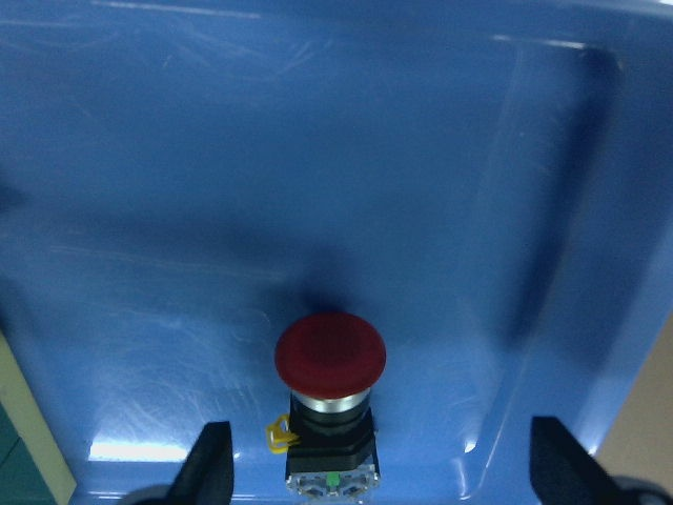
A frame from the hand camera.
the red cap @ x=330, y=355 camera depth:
6.6 inches
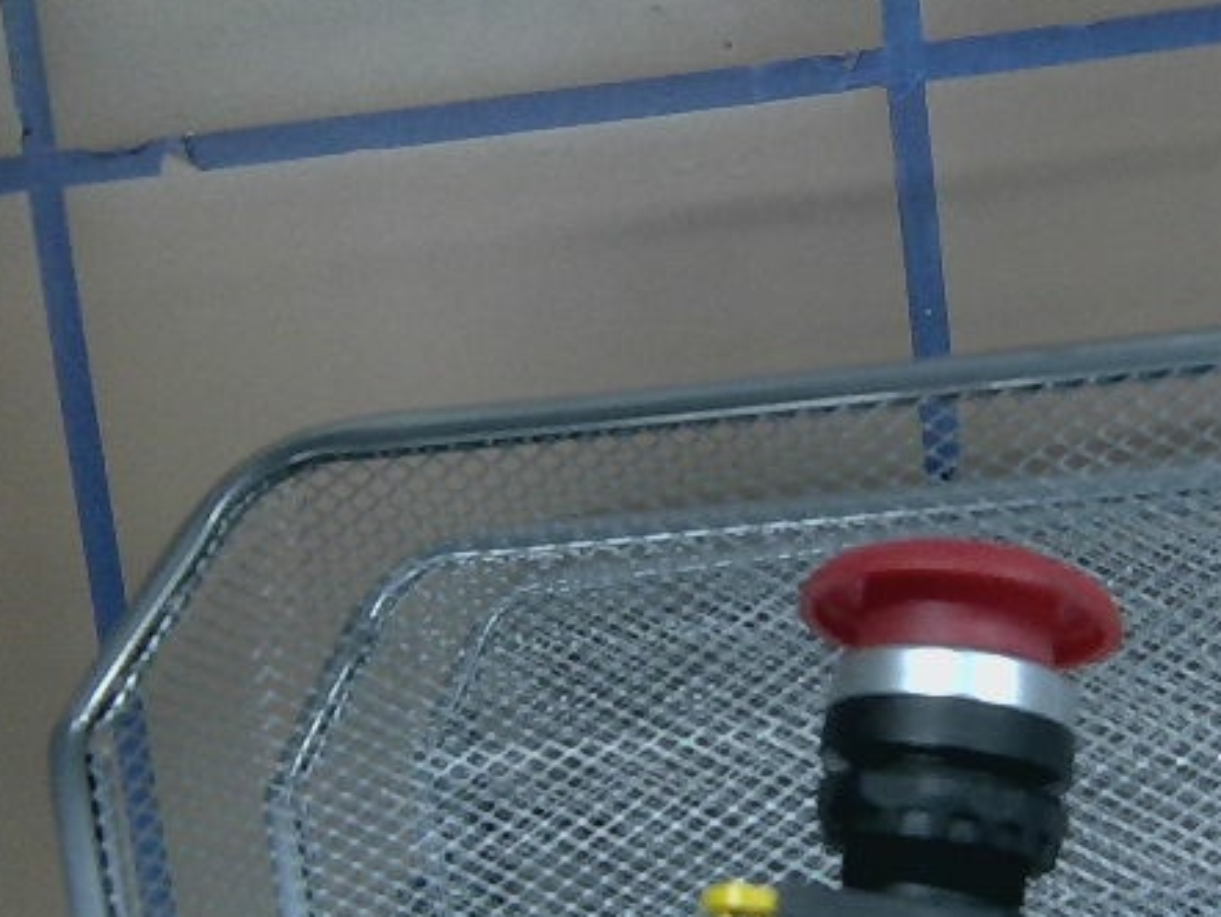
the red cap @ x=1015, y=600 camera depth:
5.7 inches
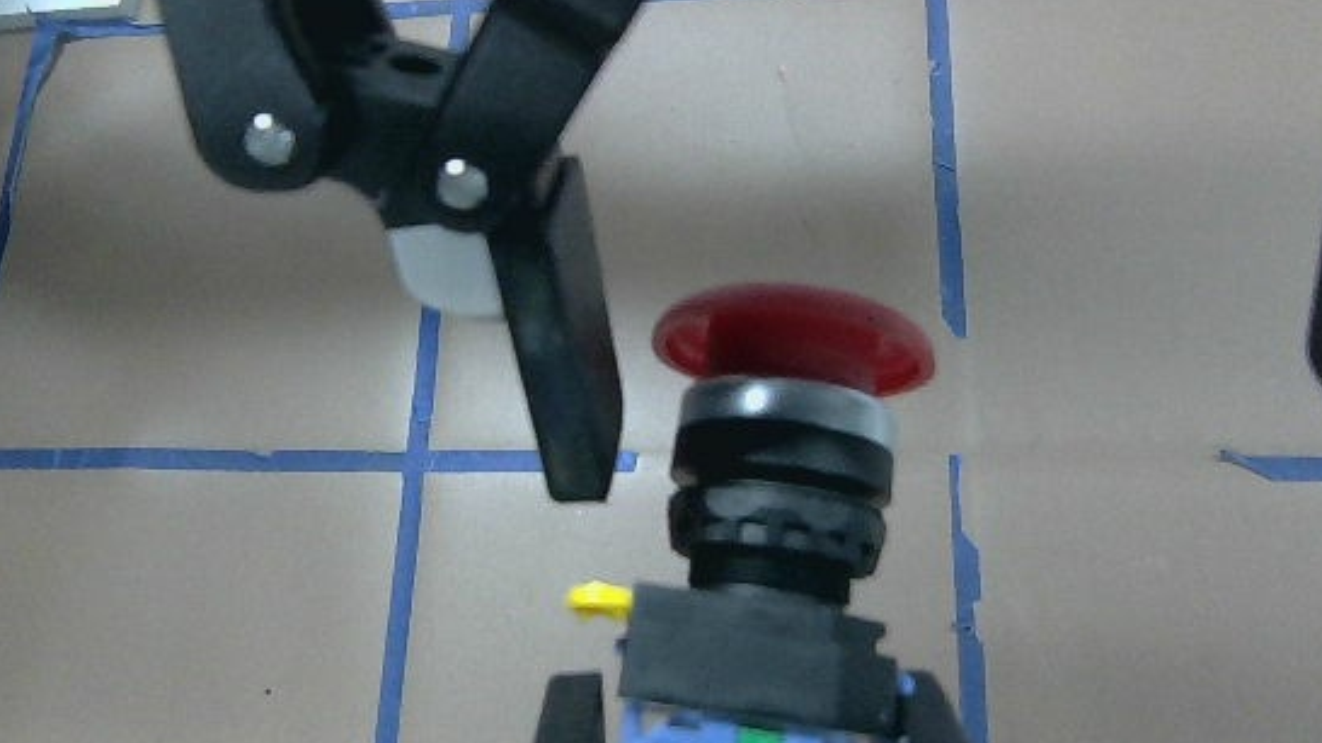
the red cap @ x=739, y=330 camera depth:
5.6 inches
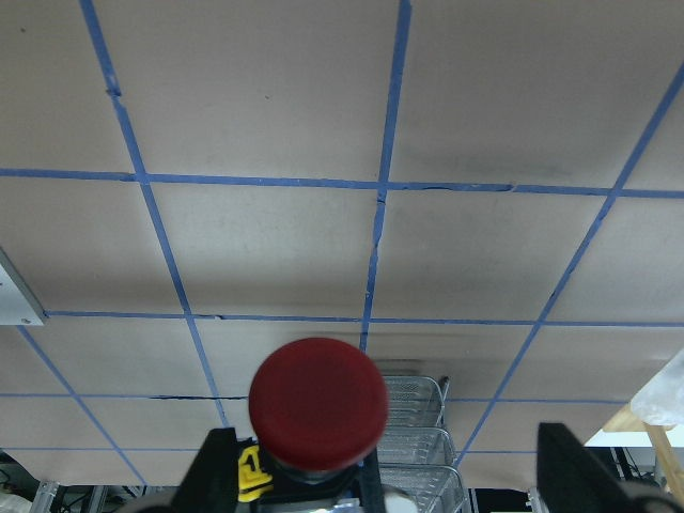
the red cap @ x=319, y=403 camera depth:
5.3 inches
